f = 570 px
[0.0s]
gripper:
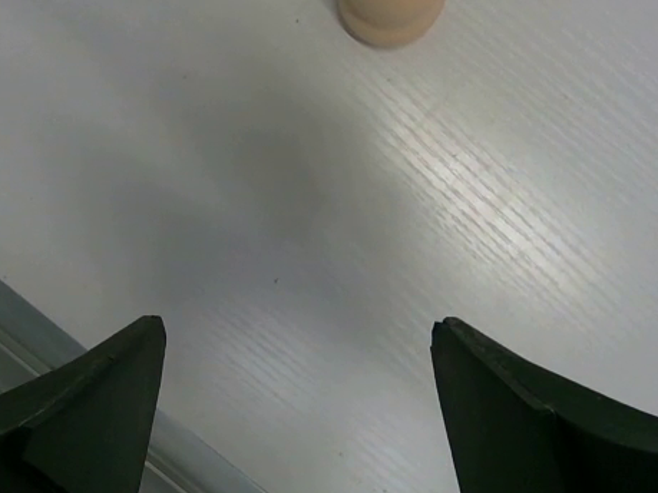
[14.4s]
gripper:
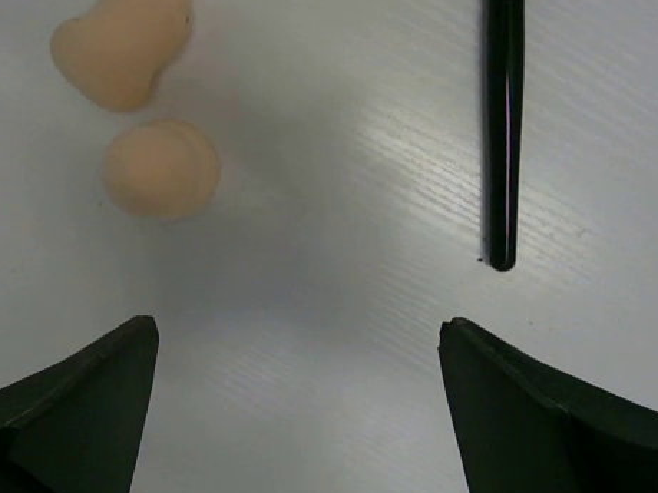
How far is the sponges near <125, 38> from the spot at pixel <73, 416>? 0.152 meters
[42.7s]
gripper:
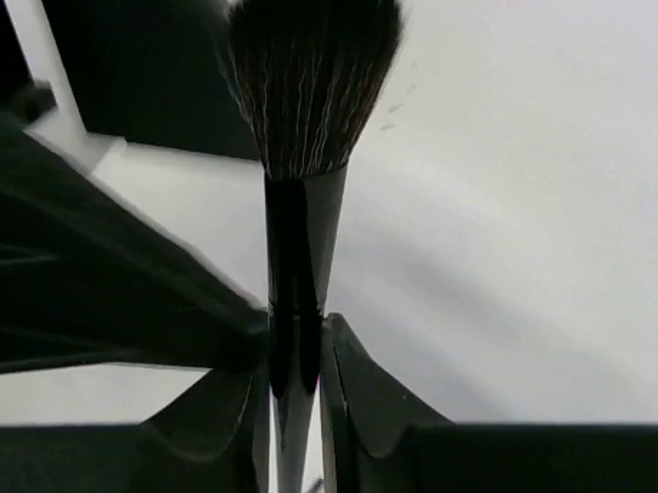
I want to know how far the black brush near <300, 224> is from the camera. 0.098 meters
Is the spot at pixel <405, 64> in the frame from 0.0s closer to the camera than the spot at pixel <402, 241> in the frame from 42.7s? Yes
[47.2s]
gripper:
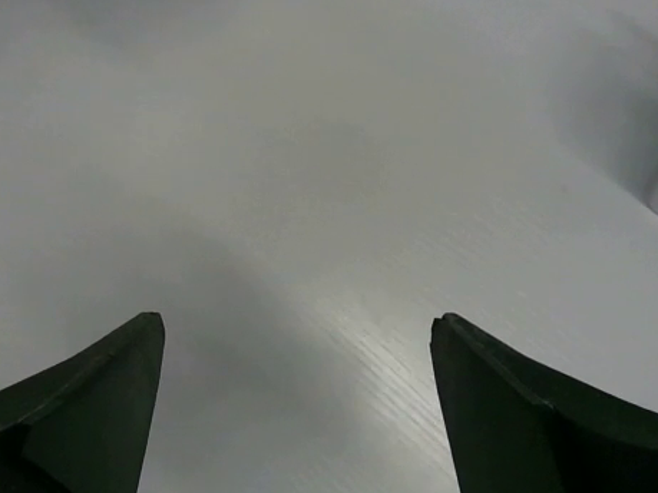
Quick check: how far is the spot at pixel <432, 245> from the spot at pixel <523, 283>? 0.060 meters
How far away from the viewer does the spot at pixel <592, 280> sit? 0.351 meters
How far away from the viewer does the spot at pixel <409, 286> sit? 0.348 meters
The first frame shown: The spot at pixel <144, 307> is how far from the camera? 0.250 meters
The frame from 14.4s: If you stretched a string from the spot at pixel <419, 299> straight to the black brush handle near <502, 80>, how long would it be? 0.096 meters
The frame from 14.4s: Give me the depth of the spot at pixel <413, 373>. 0.256 meters
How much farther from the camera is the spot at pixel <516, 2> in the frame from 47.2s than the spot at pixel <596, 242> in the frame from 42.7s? 0.065 meters
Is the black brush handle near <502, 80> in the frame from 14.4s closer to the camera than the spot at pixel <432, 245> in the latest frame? Yes
